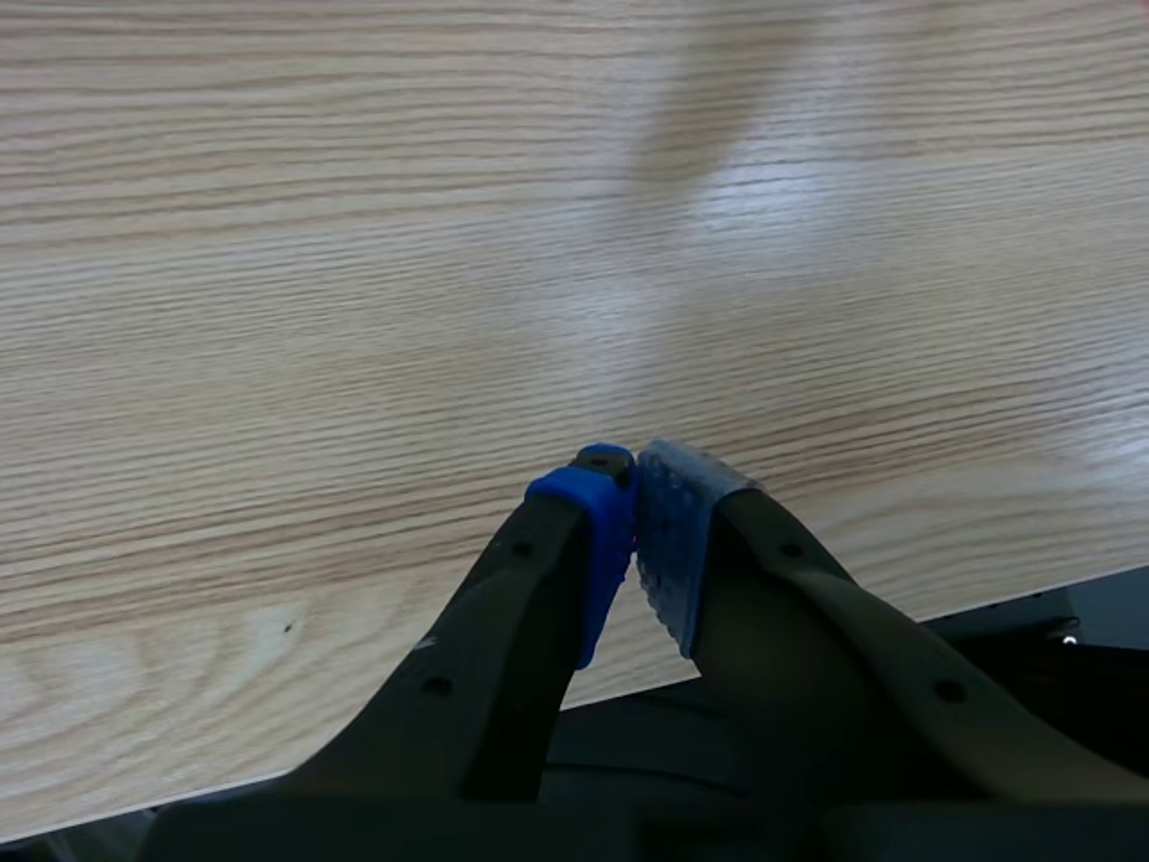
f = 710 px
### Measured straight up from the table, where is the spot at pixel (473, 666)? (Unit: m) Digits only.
0.090

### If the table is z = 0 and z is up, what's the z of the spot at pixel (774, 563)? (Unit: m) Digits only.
0.079

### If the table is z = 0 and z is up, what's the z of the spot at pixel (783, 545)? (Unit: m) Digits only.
0.076

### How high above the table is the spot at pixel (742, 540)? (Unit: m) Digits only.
0.074

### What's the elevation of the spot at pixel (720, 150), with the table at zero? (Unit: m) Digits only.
0.000

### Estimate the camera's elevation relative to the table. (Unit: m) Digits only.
0.164

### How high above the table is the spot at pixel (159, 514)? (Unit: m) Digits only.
0.000

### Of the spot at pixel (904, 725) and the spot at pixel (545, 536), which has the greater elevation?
spot at pixel (904, 725)

